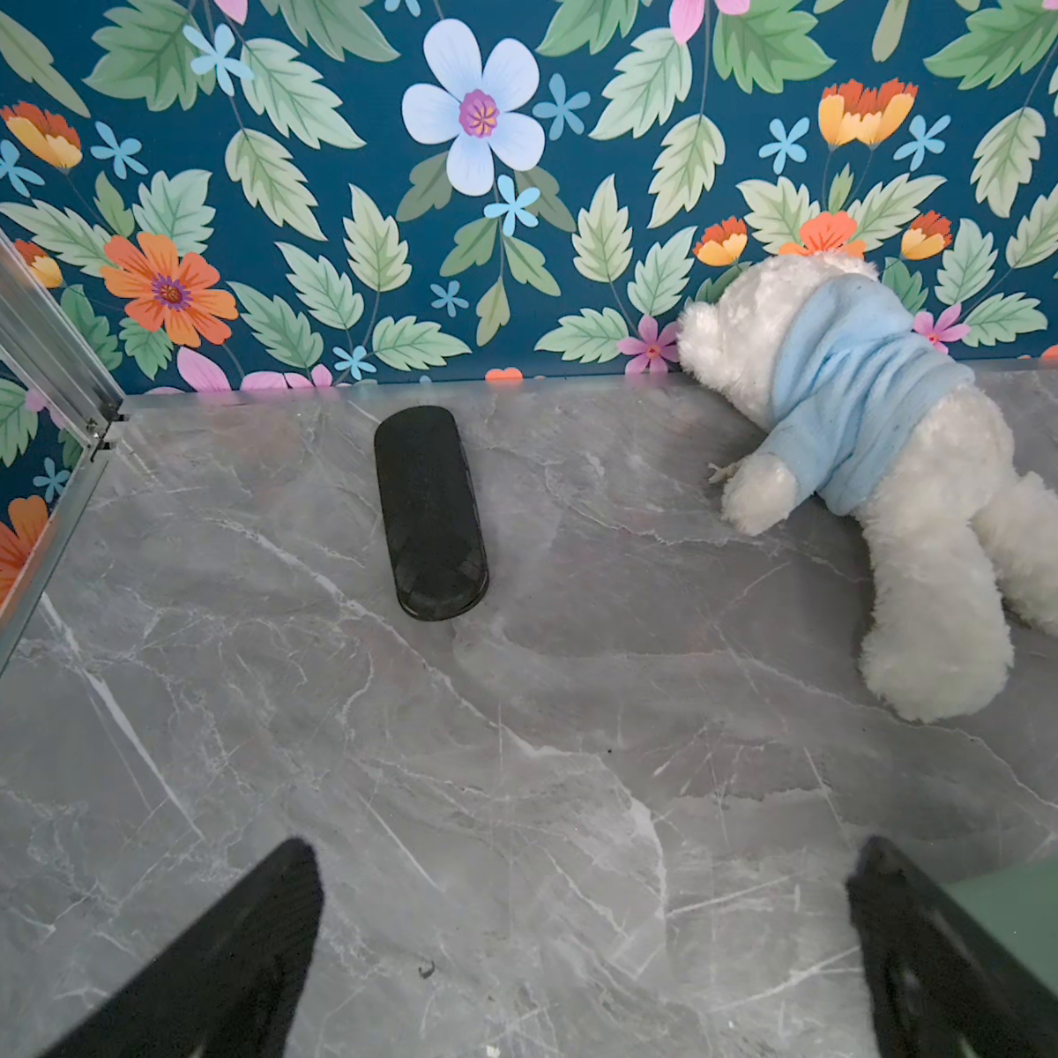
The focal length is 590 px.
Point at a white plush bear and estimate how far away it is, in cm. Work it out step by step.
Location: (873, 413)
Edge pixels: (723, 293), (1007, 627)
Span in pixels = sqrt((1007 - 723)**2 + (627 - 293)**2) = 438 px
Real span ~ 25.6 cm
Distance = focal length * real span / span in pixels = 590 * 25.6 / 438 = 34.5 cm
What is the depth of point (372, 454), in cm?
45.5
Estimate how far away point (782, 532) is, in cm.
41.7
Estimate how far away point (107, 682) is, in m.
0.356
